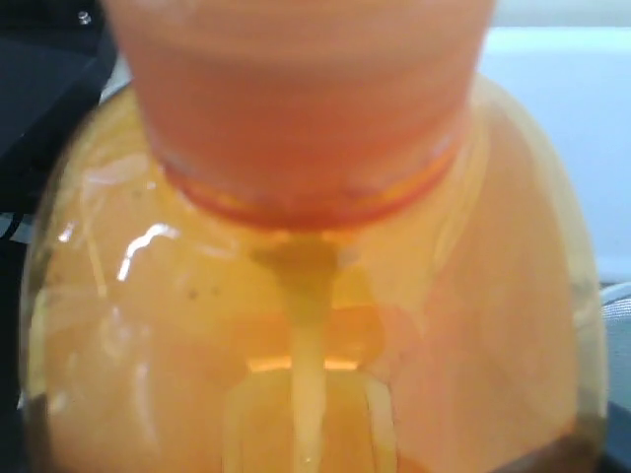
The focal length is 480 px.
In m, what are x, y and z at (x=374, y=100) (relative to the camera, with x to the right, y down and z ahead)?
(0.043, -0.083, 0.351)

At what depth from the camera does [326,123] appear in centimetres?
34.5

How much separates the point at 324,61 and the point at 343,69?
0.047 feet

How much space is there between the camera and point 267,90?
0.339 metres

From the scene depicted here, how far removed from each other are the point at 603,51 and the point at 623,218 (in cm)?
14.4

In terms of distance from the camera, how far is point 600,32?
0.388 m

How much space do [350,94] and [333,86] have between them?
0.013 metres

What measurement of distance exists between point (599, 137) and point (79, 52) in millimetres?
387

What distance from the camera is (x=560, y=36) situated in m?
0.387

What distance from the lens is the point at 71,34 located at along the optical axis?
38.3 cm

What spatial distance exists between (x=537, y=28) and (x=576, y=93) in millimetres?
69

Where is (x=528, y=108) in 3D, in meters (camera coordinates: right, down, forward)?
(0.156, -0.077, 0.356)

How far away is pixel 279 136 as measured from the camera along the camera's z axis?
1.119 ft

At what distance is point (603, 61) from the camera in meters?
0.373

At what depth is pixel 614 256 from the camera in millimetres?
302

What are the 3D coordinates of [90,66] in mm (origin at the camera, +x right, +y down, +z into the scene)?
(-169, -113, 371)

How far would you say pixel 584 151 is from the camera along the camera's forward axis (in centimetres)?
33.9
